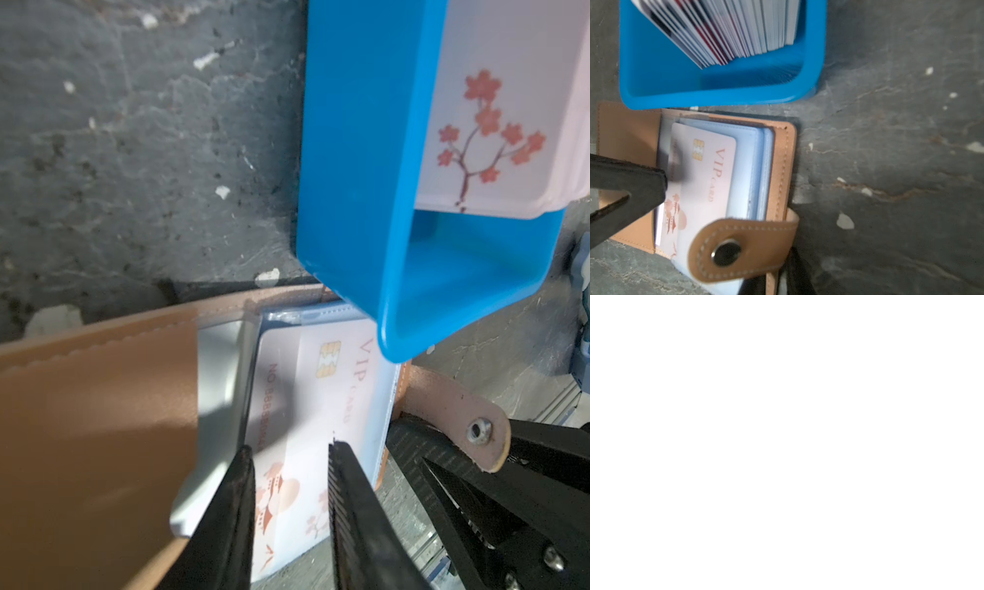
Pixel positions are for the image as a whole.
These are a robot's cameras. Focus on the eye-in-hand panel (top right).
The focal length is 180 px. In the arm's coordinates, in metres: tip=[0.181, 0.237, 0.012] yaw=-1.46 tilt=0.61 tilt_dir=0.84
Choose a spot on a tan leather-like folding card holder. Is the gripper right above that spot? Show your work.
Tan leather-like folding card holder: at (628, 136)
Going straight down, the gripper lands at: (779, 255)
Error right in the picture ≈ -0.119 m
Error up in the picture ≈ 0.060 m
Picture right, in the arm's axes = (cos(yaw), sin(yaw)) = (cos(-1.46), sin(-1.46)) = (0.111, -0.994)
Picture up, in the arm's axes = (-sin(yaw), cos(yaw)) = (0.994, 0.111)
Move = error right × picture right + error up × picture up = -0.119 × (0.111, -0.994) + 0.060 × (0.994, 0.111) = (0.046, 0.125) m
Target = tip + move = (0.181, 0.237) + (0.046, 0.125) = (0.227, 0.362) m
Length of the move = √(0.046² + 0.125²) = 0.133 m
Lined up (within 0.02 m)? 0.133 ≥ 0.02, so no
